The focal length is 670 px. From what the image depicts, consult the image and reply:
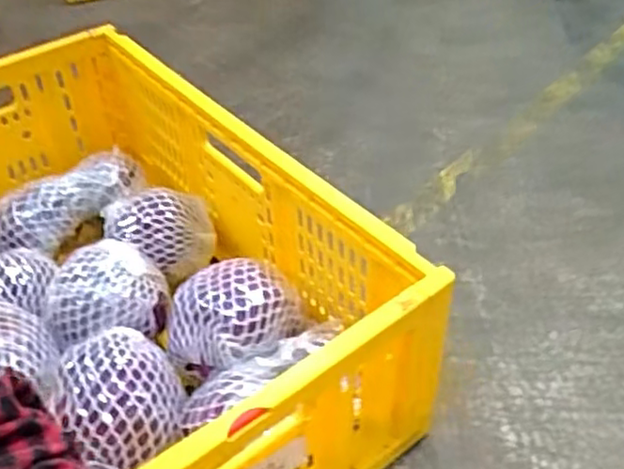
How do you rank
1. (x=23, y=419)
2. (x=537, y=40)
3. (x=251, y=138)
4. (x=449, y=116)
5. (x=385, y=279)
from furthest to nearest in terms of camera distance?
(x=537, y=40), (x=449, y=116), (x=251, y=138), (x=385, y=279), (x=23, y=419)

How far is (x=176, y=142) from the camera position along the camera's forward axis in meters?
0.833

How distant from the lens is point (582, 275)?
2.690ft

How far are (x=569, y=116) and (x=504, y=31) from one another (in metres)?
0.288

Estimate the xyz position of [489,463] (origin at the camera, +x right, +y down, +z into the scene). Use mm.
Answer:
(169, 219, 645)

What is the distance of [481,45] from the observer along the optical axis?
122.0cm

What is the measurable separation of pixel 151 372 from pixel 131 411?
3.9 cm

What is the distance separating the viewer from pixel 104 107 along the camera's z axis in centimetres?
93.7

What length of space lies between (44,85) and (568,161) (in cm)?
72.4

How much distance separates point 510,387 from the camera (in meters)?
0.706

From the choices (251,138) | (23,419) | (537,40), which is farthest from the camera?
(537,40)

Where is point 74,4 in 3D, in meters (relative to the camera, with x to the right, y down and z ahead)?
(-0.506, -0.491, 1.427)

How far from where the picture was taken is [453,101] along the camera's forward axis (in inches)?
42.55

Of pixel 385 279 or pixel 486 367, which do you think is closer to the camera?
pixel 385 279

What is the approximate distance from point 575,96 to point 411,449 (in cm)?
68.5

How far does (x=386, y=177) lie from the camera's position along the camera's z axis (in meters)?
0.994

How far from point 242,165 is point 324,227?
0.133 meters

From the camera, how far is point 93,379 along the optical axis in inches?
22.84

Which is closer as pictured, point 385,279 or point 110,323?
point 385,279

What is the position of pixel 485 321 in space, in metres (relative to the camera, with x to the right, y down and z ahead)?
(0.198, 0.100, 0.774)

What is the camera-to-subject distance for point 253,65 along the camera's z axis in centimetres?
132.2

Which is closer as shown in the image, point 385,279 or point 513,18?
point 385,279

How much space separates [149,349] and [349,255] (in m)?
0.206
